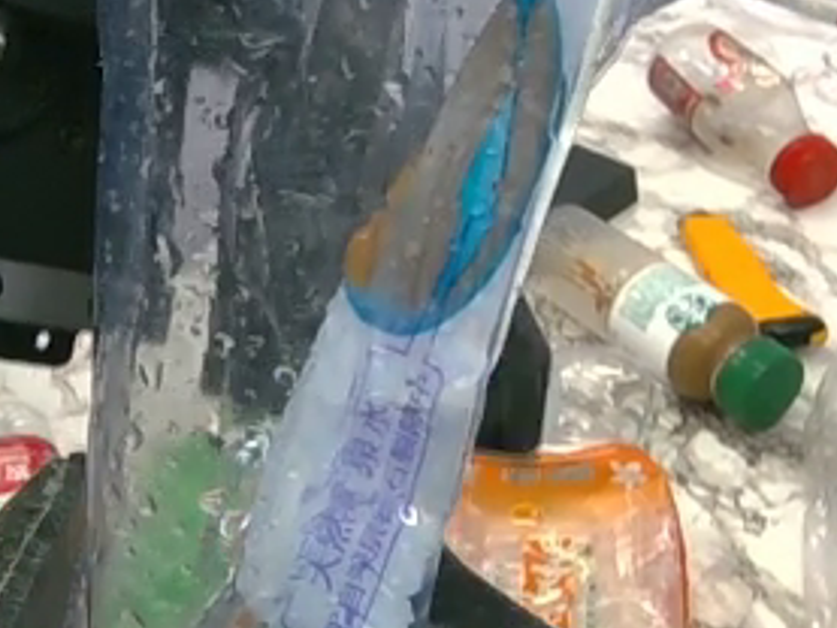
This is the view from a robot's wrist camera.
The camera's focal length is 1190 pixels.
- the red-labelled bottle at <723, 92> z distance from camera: 0.724m
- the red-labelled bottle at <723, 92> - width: 0.061m
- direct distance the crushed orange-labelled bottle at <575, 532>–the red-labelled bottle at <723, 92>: 0.358m
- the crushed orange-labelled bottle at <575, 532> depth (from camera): 0.498m
